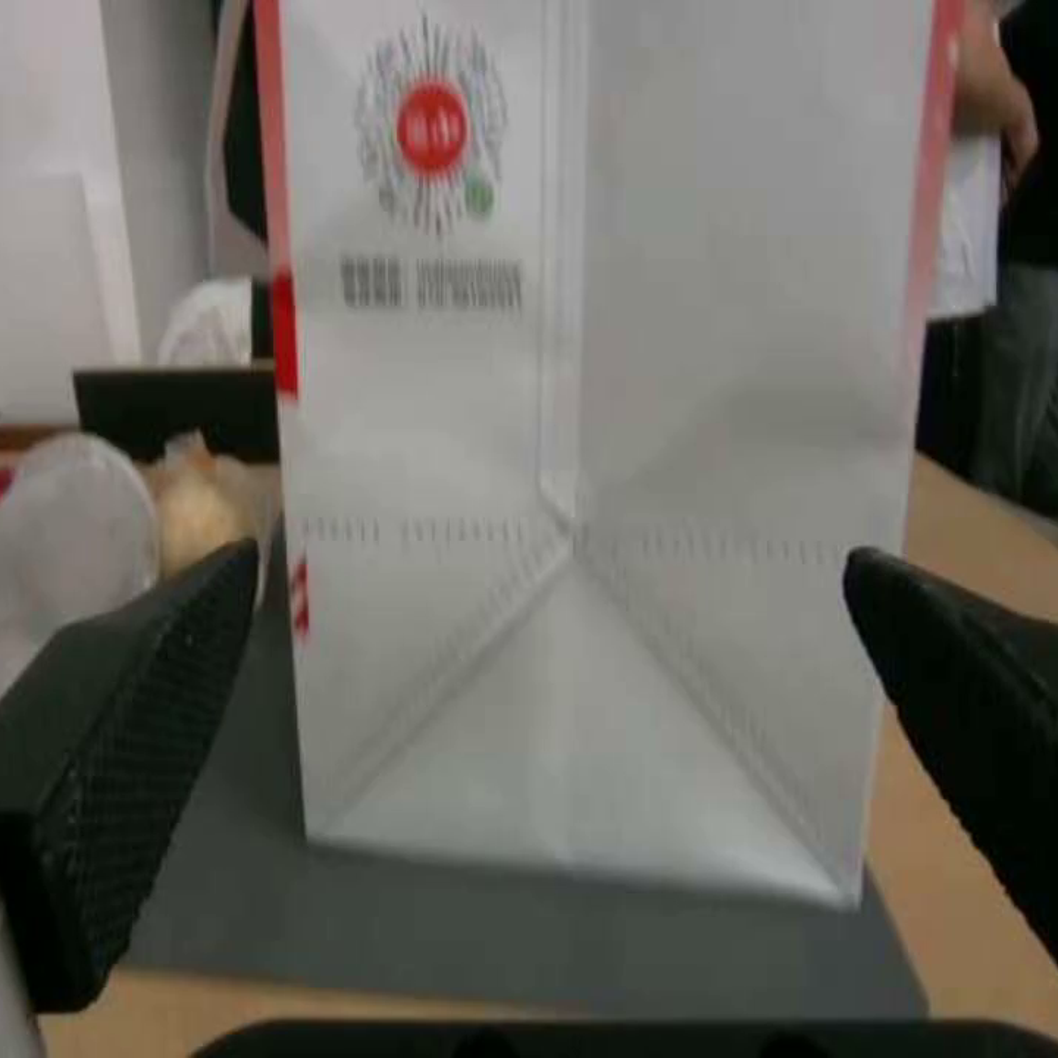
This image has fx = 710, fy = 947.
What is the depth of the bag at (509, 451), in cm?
21.3
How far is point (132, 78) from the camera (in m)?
0.78
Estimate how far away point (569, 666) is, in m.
0.23
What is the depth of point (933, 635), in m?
0.10
